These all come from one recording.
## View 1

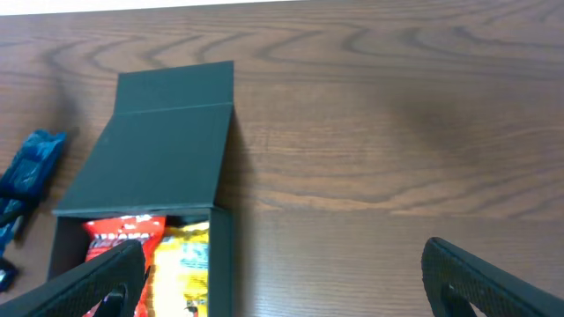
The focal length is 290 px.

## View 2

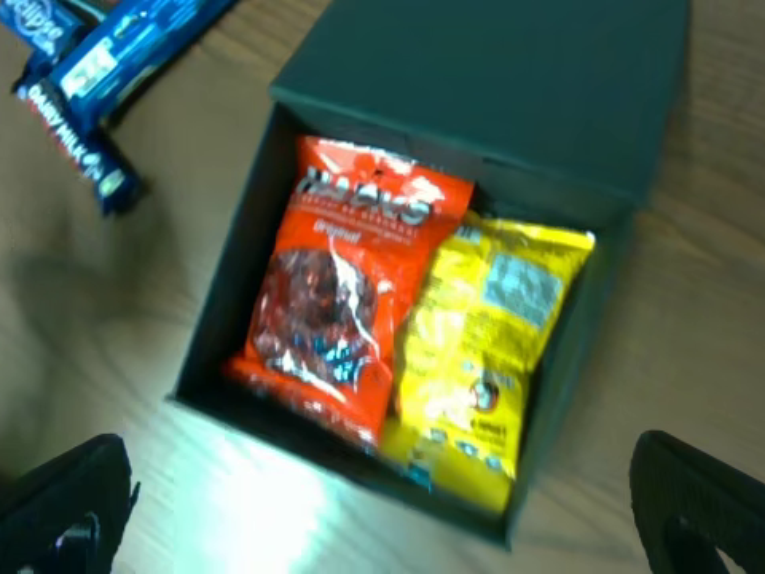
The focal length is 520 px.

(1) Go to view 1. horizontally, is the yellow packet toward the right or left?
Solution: left
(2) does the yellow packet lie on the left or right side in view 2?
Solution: right
